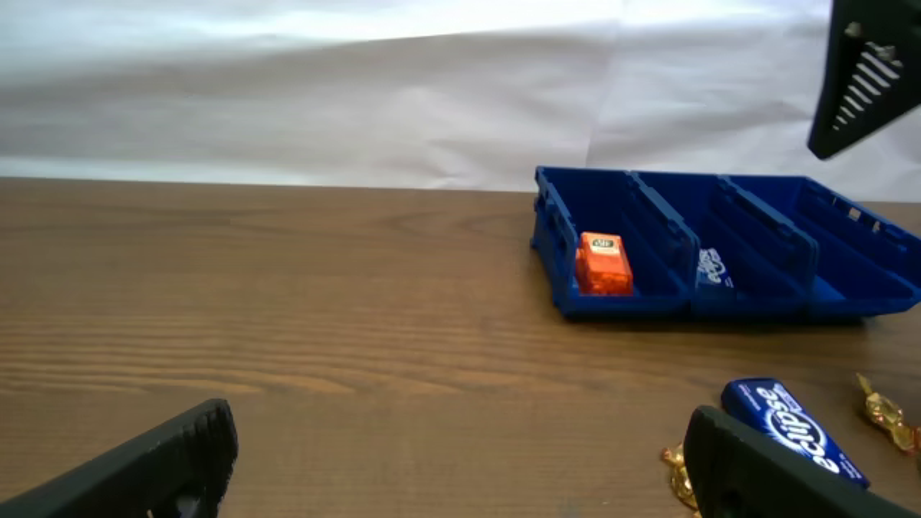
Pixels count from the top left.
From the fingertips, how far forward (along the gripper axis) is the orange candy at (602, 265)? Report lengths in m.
Around 0.286m

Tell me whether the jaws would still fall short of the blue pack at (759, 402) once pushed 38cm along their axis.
No

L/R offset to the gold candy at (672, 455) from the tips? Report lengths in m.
Right 0.128m

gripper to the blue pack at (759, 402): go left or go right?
Right

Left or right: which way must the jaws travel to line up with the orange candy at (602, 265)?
Right

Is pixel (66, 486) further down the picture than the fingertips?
Yes

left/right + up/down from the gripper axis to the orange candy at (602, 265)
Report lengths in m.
Right 0.109m, down 0.105m

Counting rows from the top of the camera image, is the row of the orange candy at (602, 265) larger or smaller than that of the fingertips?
Smaller

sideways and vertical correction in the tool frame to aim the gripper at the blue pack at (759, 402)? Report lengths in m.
Right 0.189m, down 0.141m

